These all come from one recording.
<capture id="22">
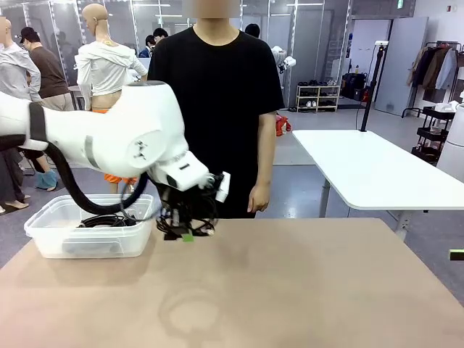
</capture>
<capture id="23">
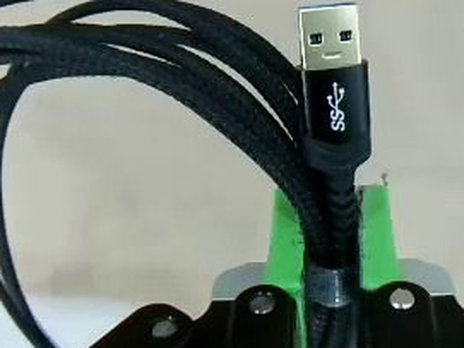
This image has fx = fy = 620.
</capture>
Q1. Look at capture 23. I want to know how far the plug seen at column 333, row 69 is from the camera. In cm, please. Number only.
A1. 12.2

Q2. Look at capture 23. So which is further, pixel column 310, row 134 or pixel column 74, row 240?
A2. pixel column 74, row 240

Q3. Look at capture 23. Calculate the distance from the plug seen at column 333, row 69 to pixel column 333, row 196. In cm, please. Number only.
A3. 2.9

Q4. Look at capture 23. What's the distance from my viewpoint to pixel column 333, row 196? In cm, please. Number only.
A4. 13.6

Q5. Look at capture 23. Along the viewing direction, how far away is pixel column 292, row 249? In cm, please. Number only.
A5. 13.1

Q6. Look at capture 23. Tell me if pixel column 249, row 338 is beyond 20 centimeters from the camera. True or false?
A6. False

